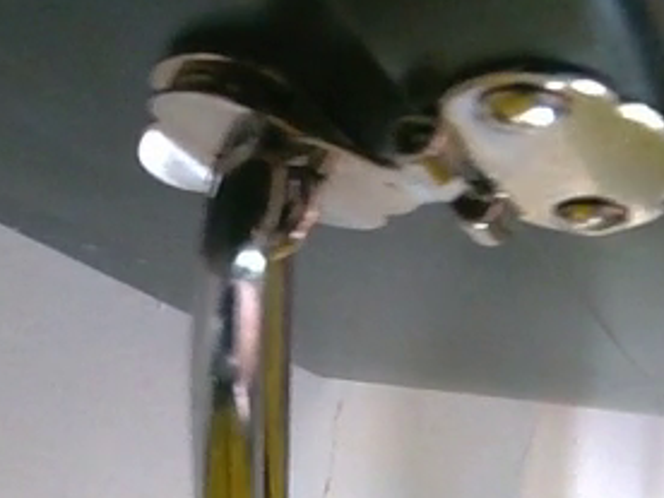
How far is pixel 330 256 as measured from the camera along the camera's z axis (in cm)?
10.8

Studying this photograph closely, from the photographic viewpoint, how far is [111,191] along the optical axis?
0.097 m

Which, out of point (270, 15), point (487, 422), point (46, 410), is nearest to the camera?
point (270, 15)

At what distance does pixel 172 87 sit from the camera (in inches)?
2.41

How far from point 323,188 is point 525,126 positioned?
0.052 feet

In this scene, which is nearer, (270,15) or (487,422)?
(270,15)

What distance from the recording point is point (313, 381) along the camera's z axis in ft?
0.623

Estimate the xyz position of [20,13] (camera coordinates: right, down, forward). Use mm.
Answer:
(-20, -15, 61)

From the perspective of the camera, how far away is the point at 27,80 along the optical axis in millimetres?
72

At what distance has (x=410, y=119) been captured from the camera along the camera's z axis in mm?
63

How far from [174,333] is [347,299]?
3.8 centimetres

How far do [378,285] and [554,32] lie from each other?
66mm

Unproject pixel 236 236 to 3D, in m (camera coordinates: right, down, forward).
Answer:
(-0.006, -0.001, 0.061)

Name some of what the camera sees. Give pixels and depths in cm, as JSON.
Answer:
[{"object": "clasp", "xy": [256, 152], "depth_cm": 6.4}]

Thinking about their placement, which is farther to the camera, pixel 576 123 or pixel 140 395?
pixel 140 395

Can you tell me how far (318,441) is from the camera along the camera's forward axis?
0.193 m

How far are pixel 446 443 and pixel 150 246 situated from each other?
152 millimetres

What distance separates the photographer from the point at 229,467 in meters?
0.063
